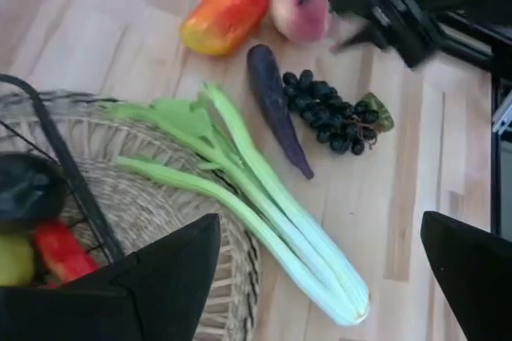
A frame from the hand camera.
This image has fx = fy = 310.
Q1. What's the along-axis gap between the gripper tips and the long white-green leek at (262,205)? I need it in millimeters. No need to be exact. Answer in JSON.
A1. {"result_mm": 198}

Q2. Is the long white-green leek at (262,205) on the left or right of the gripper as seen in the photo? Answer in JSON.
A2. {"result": "left"}

